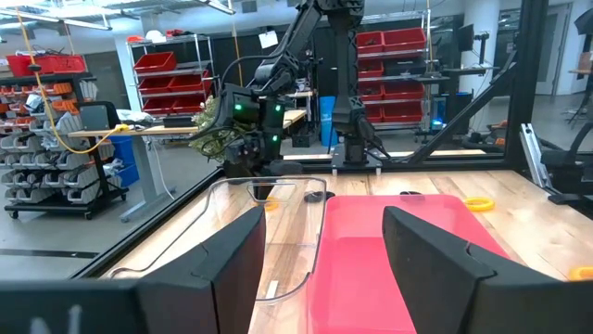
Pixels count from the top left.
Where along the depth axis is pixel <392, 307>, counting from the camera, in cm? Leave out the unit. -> 33.6
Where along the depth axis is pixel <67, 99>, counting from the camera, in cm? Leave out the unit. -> 256.5
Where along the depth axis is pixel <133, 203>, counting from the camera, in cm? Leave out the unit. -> 311.2
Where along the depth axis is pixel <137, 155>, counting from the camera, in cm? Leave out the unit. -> 297.3
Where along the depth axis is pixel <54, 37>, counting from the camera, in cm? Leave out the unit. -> 440.4
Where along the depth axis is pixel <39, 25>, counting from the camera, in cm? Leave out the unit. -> 428.4
